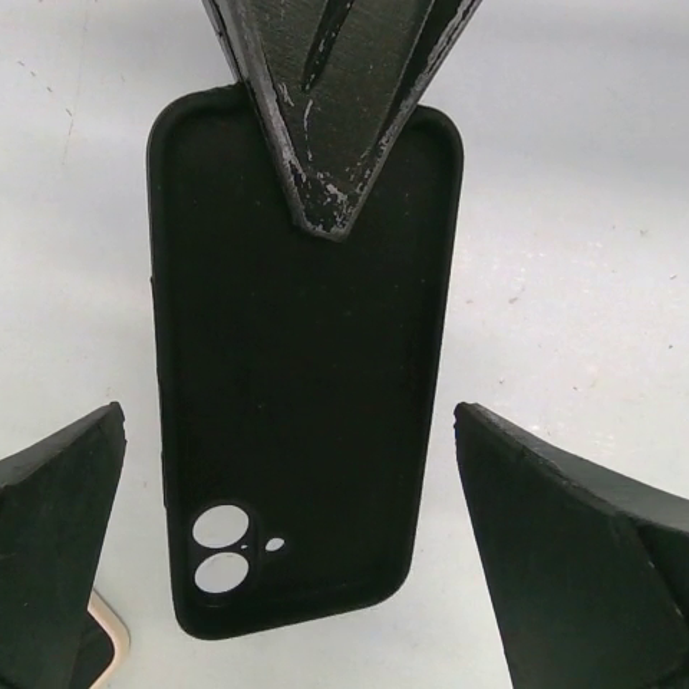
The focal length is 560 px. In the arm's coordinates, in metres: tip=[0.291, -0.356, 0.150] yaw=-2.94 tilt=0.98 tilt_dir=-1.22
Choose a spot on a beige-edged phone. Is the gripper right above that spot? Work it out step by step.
Beige-edged phone: at (106, 643)
Spot straight below the gripper: (287, 415)
Error right in the picture ≈ -0.130 m
Error up in the picture ≈ -0.127 m
Picture right, in the arm's axes = (cos(yaw), sin(yaw)) = (cos(-2.94), sin(-2.94)) = (-0.980, -0.200)
Picture up, in the arm's axes = (-sin(yaw), cos(yaw)) = (0.200, -0.980)
Move = error right × picture right + error up × picture up = -0.130 × (-0.980, -0.200) + (-0.127) × (0.200, -0.980) = (0.102, 0.150) m
Target = tip + move = (0.291, -0.356) + (0.102, 0.150) = (0.393, -0.206) m
Distance to move = √(0.102² + 0.150²) = 0.181 m
Lined up (within 0.02 m)? 0.181 ≥ 0.02, so no
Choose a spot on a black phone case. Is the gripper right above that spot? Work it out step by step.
Black phone case: at (305, 388)
Spot straight below the gripper: (287, 415)
Error right in the picture ≈ 0.005 m
Error up in the picture ≈ 0.007 m
Picture right, in the arm's axes = (cos(yaw), sin(yaw)) = (cos(-2.94), sin(-2.94)) = (-0.980, -0.200)
Picture up, in the arm's axes = (-sin(yaw), cos(yaw)) = (0.200, -0.980)
Move = error right × picture right + error up × picture up = 0.005 × (-0.980, -0.200) + 0.007 × (0.200, -0.980) = (-0.003, -0.008) m
Target = tip + move = (0.291, -0.356) + (-0.003, -0.008) = (0.288, -0.364) m
Distance to move = √((-0.003)² + (-0.008)²) = 0.009 m
Lined up (within 0.02 m)? 0.009 < 0.02, so yes
